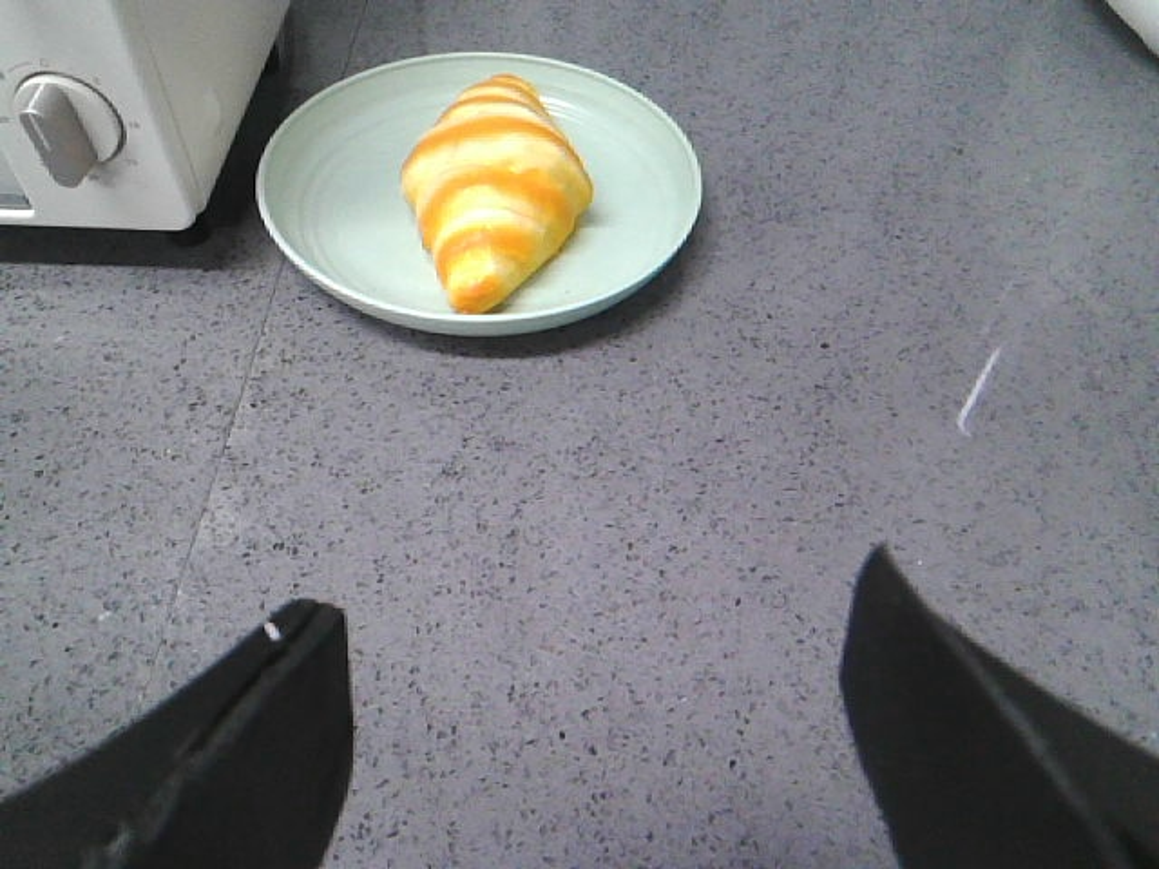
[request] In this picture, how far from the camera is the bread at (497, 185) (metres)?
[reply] 0.368 metres
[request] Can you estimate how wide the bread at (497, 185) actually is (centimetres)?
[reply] 7.4 centimetres
